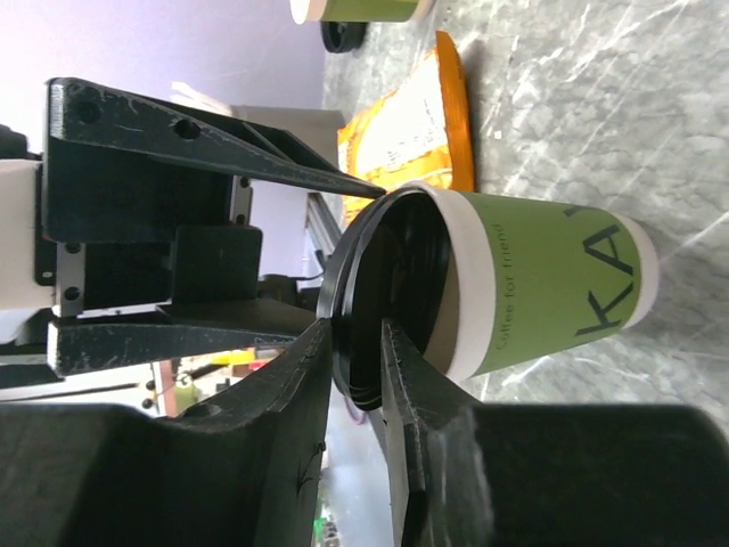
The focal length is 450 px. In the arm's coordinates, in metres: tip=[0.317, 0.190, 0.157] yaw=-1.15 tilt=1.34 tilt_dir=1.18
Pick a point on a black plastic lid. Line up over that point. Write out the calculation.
Black plastic lid: pixel (388, 262)
Going straight down, the gripper lands at: (432, 321)
Gap right in the picture ≈ -0.008 m
Gap up in the picture ≈ 0.020 m
Picture right, in the arm's axes = (cos(yaw), sin(yaw)) = (cos(-1.15), sin(-1.15)) = (0.408, -0.913)
Picture up, in the arm's axes = (-sin(yaw), cos(yaw)) = (0.913, 0.408)
Move = gap right × picture right + gap up × picture up = -0.008 × (0.408, -0.913) + 0.020 × (0.913, 0.408) = (0.015, 0.015) m
Goal = tip + move = (0.317, 0.190) + (0.015, 0.015) = (0.332, 0.205) m
Length of the move = √(0.015² + 0.015²) = 0.021 m
Lined up to begin with (within 0.02 m)? 0.021 ≥ 0.02, so no
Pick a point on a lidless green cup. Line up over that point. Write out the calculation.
Lidless green cup: pixel (548, 278)
Going straight down, the gripper lands at: (432, 321)
Gap right in the picture ≈ 0.011 m
Gap up in the picture ≈ 0.015 m
Picture right, in the arm's axes = (cos(yaw), sin(yaw)) = (cos(-1.15), sin(-1.15)) = (0.408, -0.913)
Picture up, in the arm's axes = (-sin(yaw), cos(yaw)) = (0.913, 0.408)
Move = gap right × picture right + gap up × picture up = 0.011 × (0.408, -0.913) + 0.015 × (0.913, 0.408) = (0.018, -0.004) m
Goal = tip + move = (0.317, 0.190) + (0.018, -0.004) = (0.335, 0.186) m
Length of the move = √(0.018² + (-0.004)²) = 0.018 m
Lined up to begin with (within 0.02 m)? 0.018 < 0.02, so yes
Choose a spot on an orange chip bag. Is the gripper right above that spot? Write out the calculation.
Orange chip bag: pixel (414, 136)
Going straight down, the gripper lands at: (432, 321)
Gap right in the picture ≈ -0.203 m
Gap up in the picture ≈ 0.109 m
Picture right, in the arm's axes = (cos(yaw), sin(yaw)) = (cos(-1.15), sin(-1.15)) = (0.408, -0.913)
Picture up, in the arm's axes = (-sin(yaw), cos(yaw)) = (0.913, 0.408)
Move = gap right × picture right + gap up × picture up = -0.203 × (0.408, -0.913) + 0.109 × (0.913, 0.408) = (0.017, 0.230) m
Goal = tip + move = (0.317, 0.190) + (0.017, 0.230) = (0.334, 0.420) m
Length of the move = √(0.017² + 0.230²) = 0.231 m
Lined up (within 0.02 m)? 0.231 ≥ 0.02, so no
